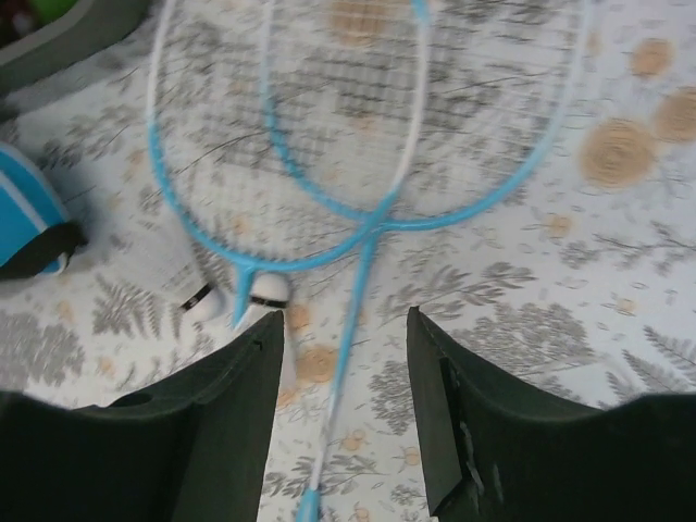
I wonder if the spot at [219, 474] is further away from the camera than the spot at [339, 287]. Return JSON. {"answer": false}
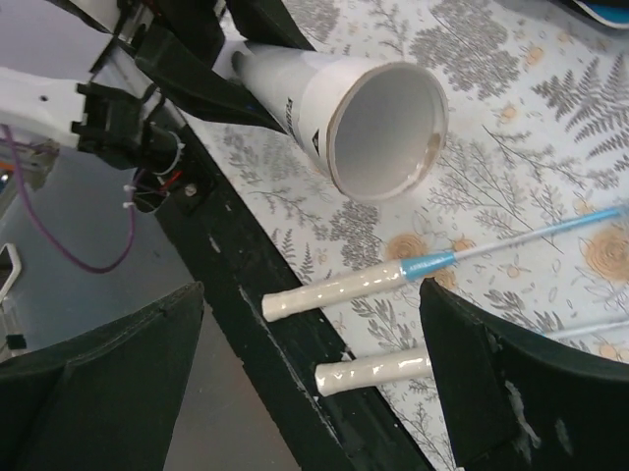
I wonder if the spot at [504, 340] is further away from the camera than the spot at [296, 90]. Return JSON. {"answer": false}
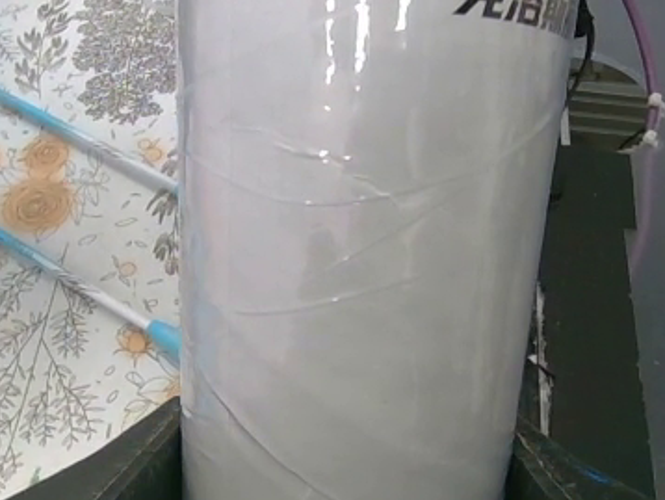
I wonder if the spot at [426, 434] is further away from the camera than the spot at [610, 300]. Return JSON. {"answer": false}
